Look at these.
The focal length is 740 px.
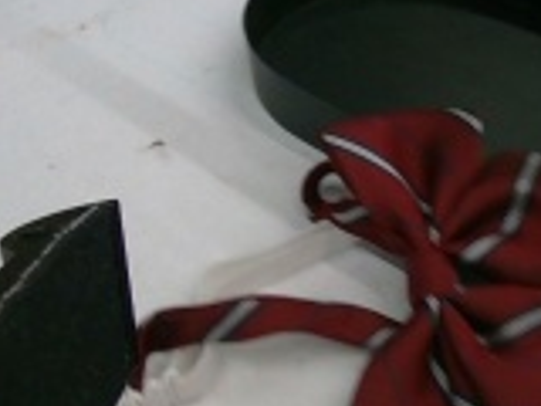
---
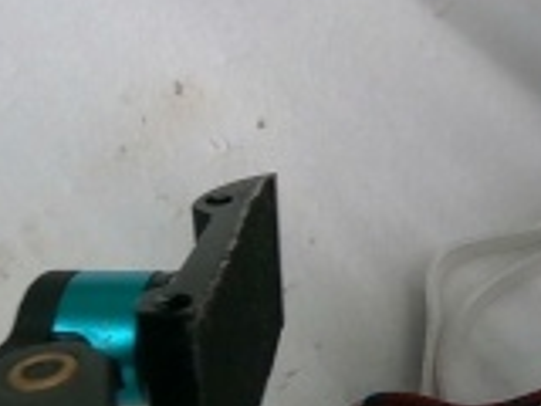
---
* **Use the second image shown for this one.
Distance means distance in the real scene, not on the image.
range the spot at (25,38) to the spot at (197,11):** 40 millimeters
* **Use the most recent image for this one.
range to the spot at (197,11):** 166 millimeters
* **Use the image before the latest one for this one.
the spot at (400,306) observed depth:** 244 millimeters
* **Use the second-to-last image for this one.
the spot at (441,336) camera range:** 217 millimeters
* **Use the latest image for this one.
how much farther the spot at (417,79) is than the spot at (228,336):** 69 millimeters
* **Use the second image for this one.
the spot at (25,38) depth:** 175 millimeters
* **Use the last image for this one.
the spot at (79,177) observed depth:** 163 millimeters
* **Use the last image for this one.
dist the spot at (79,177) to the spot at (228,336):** 91 millimeters
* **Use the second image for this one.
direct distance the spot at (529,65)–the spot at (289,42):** 51 millimeters
